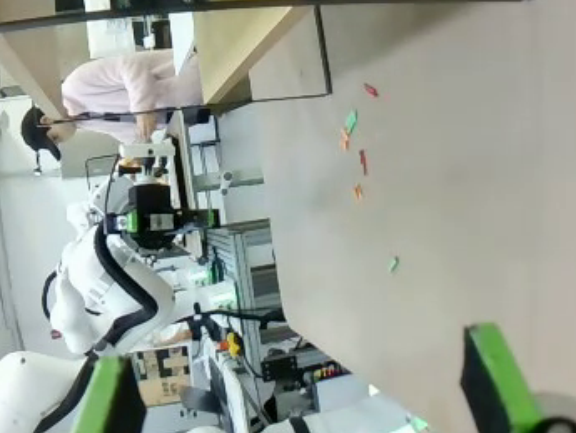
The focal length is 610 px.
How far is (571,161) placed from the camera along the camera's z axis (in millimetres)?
397

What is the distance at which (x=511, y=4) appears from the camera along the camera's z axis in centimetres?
43.9

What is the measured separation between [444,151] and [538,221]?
181 millimetres

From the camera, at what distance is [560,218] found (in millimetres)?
421

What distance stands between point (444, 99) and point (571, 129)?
220 mm

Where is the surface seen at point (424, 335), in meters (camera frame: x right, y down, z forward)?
(0.170, 0.149, 0.738)

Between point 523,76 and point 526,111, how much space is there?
2.8 centimetres

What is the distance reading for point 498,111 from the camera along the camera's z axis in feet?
1.619

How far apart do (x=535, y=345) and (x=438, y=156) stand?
0.241 meters

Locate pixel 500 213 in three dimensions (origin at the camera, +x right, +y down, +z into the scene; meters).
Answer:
(0.187, -0.001, 0.516)

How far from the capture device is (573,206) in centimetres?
40.3

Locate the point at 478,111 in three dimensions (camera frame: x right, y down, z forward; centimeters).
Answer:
(17.4, -9.4, 53.2)

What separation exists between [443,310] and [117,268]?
18.87 inches

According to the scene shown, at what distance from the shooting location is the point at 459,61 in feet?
1.804

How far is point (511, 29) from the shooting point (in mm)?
446

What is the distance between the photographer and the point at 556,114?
407mm

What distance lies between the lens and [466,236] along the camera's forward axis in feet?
1.951

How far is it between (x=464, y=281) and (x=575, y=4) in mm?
326
